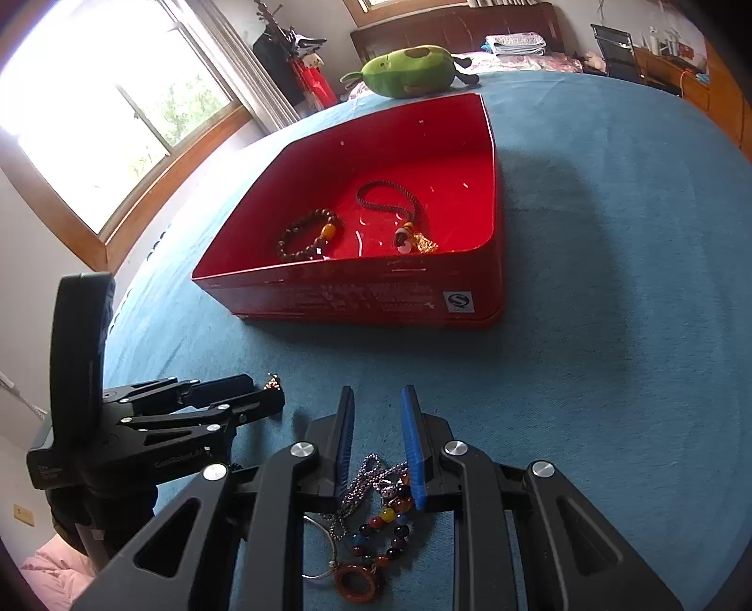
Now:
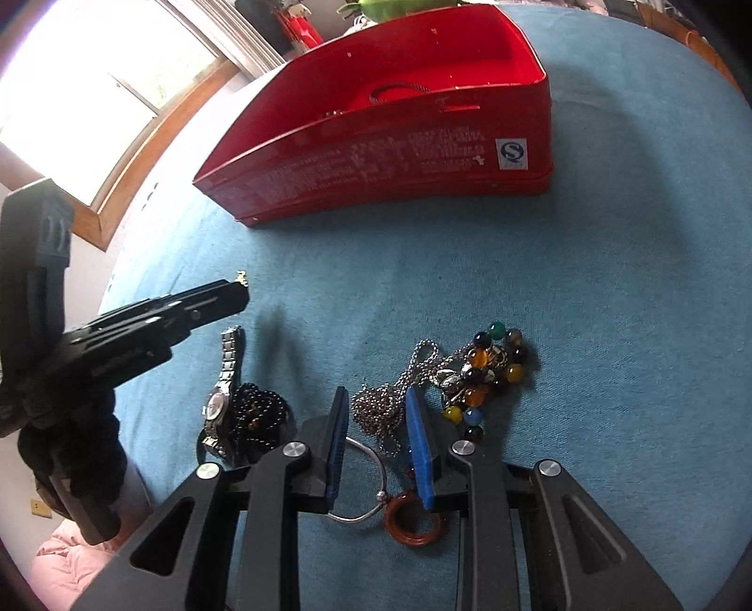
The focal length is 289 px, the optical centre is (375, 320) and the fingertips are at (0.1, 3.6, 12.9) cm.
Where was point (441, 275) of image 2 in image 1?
[390, 403]
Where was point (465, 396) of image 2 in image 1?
[396, 504]
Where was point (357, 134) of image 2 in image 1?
[326, 279]
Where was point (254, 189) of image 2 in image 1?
[244, 297]
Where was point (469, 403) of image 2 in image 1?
[398, 509]
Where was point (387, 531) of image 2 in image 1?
[336, 590]
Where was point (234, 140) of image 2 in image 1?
[228, 241]
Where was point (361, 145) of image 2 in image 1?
[329, 287]
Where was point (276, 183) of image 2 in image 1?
[262, 297]
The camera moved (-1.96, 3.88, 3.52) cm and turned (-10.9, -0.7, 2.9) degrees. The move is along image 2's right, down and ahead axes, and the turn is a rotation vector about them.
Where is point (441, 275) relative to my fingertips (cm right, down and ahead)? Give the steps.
Same point in image 1: (390, 403)
Lens distortion: small
Corrected for the turn = (390, 403) rotated by (10.9, 0.7, -2.9) degrees = (396, 345)
Parallax in y = 345 − 275 = 70 px
Pixels from centre = 345 − 320 = 25 px
Depth = (focal length × move down − pixels from centre × move ahead) ÷ parallax = (289 × 3.88 − 25 × 3.52) ÷ 70 = (1121.32 − 88) ÷ 70 = 1033.32 ÷ 70 = 14.8 cm
Right of the camera = (x − centre x) × depth ÷ focal length = (441 − 375) × 14.8 ÷ 289 = 3.4 cm
Down from the camera = (y − centre y) × depth ÷ focal length = (275 − 320) × 14.8 ÷ 289 = -2.3 cm
Offset = (right, down, depth) − fingertips = (3.4, -2.3, 14.8) − (0.1, 3.6, 12.9) = (3.3, -5.9, 1.9) cm
Between the fingers? no
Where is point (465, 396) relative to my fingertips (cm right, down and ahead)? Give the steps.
Same point in image 1: (396, 504)
Lens distortion: significant, but it mostly cancels in the depth
Corrected for the turn = (396, 504) rotated by (10.9, 0.7, -2.9) degrees = (405, 433)
Parallax in x = 405 − 465 = -60 px
Pixels from centre = 405 − 375 = 30 px
Depth = (focal length × move right − pixels from centre × move ahead) ÷ parallax = (289 × (-1.96) − 30 × 3.52) ÷ (-60) = (-566.44 − 105.6) ÷ (-60) = -672.04 ÷ (-60) = 11.2 cm
Right of the camera ≈ 3.7 cm
Down from the camera ≈ 3.1 cm
Offset = (right, down, depth) − fingertips = (3.7, 3.1, 11.2) − (0.1, 3.6, 12.9) = (3.6, -0.5, -1.7) cm
Between the fingers? maybe
